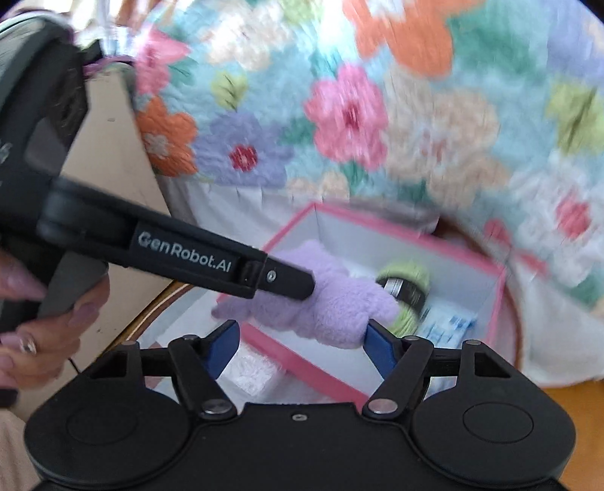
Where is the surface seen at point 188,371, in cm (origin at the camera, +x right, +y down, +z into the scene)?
(-3.1, 3.1, 6.9)

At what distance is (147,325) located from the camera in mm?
432

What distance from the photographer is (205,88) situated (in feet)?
1.144

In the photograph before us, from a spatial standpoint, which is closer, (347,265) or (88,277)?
(88,277)

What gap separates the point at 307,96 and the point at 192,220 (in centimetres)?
31.8

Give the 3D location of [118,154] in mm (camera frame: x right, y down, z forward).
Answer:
(-268, -156, 327)

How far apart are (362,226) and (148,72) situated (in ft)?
1.455

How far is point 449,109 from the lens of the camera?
210 mm

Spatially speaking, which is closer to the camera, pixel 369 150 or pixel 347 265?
pixel 369 150

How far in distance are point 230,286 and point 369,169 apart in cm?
32.4

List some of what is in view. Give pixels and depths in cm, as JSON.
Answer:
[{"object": "plush toy", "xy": [328, 301], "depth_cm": 15.5}, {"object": "box", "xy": [378, 241], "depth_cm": 38.4}, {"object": "cardboard panel", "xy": [110, 150], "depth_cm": 31.3}]

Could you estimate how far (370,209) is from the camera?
417 millimetres

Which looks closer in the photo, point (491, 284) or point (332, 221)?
point (491, 284)

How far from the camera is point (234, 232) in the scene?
1.678 ft

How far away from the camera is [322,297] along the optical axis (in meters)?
0.158

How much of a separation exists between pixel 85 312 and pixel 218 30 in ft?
1.479

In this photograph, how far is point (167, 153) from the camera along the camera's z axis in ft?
1.420

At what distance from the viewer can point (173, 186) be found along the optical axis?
49.5 cm
